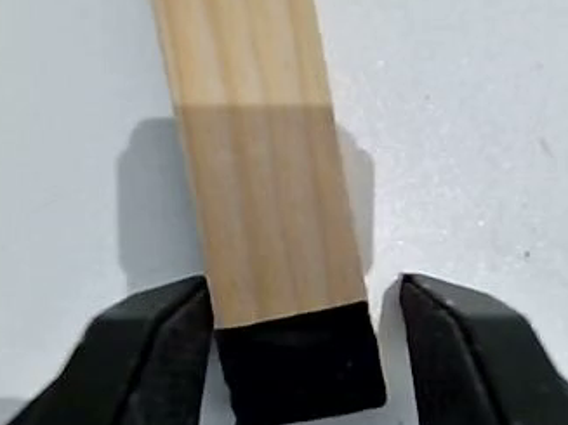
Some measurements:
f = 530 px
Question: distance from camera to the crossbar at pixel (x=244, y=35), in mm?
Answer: About 95 millimetres.

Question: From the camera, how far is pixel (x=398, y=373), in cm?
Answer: About 10.3 centimetres.

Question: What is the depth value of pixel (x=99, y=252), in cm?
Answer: About 10.7 centimetres.

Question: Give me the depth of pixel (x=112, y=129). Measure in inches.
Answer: About 4.3 inches.

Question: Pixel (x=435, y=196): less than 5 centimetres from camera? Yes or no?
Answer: No.

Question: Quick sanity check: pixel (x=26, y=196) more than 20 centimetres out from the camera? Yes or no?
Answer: No.

